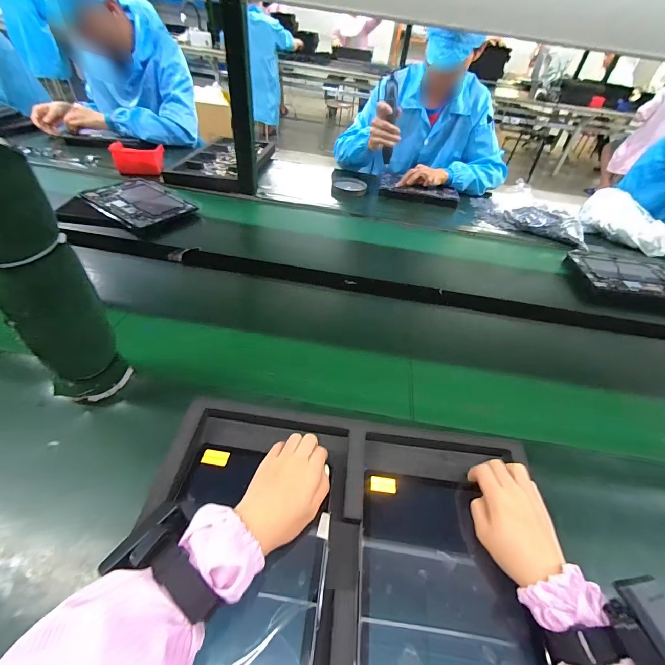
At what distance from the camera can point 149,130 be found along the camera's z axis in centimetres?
103.9

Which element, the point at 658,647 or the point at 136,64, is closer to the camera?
the point at 658,647

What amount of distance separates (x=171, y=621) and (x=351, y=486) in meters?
0.197

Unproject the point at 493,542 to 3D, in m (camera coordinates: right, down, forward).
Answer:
(0.162, 0.212, 0.332)

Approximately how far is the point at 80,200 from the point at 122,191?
94mm

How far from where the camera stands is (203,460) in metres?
0.386

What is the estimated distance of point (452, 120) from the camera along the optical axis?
41.75 inches

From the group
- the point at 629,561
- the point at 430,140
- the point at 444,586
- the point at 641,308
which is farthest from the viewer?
the point at 430,140

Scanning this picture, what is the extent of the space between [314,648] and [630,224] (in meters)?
1.211

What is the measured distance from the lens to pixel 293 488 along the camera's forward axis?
331 millimetres

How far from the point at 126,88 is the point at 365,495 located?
1.423 metres

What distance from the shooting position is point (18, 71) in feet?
3.767

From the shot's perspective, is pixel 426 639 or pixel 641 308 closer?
pixel 426 639

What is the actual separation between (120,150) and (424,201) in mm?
905

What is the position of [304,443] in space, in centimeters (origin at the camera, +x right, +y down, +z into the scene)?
(-3.2, 12.6, 37.4)

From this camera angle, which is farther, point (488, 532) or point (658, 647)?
point (488, 532)

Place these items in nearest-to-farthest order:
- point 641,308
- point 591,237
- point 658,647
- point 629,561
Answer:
point 658,647, point 629,561, point 641,308, point 591,237

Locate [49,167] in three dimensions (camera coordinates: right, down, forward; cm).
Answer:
(-74.2, -43.3, 86.3)

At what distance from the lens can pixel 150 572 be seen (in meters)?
0.262

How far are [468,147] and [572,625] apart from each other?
1219 mm

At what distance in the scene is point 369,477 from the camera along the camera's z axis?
0.395 meters

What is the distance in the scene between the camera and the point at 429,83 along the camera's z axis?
983 millimetres

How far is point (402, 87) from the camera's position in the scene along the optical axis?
1.028 meters
